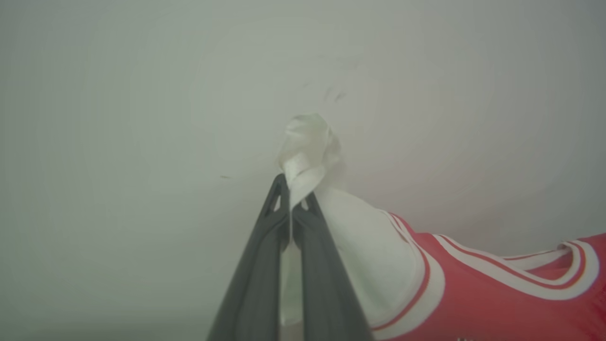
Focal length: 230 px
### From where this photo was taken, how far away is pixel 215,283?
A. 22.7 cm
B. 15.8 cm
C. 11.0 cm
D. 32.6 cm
D

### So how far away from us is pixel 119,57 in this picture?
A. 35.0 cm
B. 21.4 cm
B

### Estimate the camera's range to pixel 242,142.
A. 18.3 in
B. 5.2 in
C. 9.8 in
C

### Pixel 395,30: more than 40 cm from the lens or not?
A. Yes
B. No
B

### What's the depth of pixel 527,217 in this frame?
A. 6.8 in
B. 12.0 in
B

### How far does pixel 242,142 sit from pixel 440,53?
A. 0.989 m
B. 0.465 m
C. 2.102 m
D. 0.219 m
D

